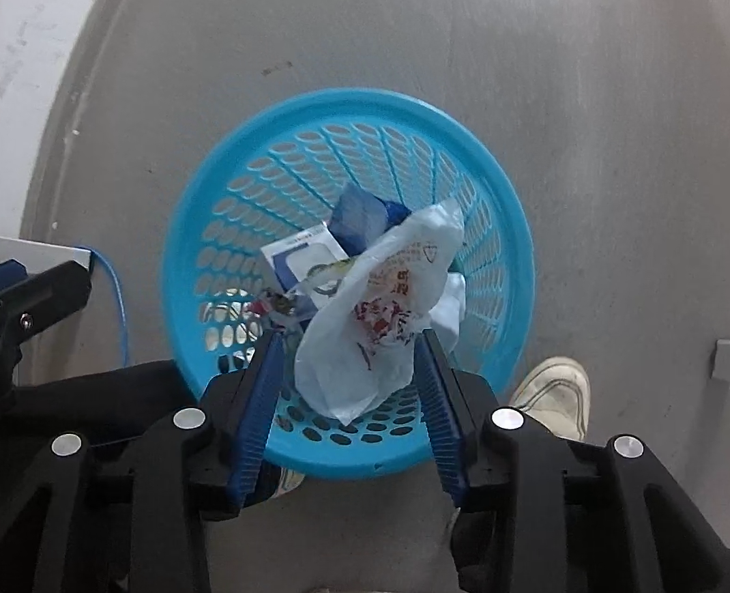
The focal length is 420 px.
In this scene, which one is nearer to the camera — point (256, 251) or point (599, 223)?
point (256, 251)

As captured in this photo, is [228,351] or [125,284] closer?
[228,351]

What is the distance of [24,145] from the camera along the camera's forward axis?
1.736 feet

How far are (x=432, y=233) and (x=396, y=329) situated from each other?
78mm

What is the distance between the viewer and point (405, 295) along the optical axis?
32.7 cm

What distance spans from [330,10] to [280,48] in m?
0.097

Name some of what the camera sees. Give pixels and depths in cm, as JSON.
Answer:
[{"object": "crumpled white plastic bag", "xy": [391, 299], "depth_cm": 32.2}, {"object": "blue perforated basket", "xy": [351, 102], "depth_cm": 26.5}]

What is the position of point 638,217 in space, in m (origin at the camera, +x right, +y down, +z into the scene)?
(0.342, -0.086, 0.434)

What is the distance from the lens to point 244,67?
54.7 cm

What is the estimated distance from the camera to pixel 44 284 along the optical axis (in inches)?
4.22

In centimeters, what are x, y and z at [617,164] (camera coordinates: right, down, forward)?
(32.0, -15.4, 44.0)

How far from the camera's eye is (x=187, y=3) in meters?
0.578

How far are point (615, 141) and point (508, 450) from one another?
51.6 cm

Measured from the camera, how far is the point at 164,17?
0.588 meters

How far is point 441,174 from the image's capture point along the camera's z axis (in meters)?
0.309

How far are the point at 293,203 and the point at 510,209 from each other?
0.714 feet

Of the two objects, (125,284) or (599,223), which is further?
(125,284)

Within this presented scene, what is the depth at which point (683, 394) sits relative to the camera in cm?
41.7
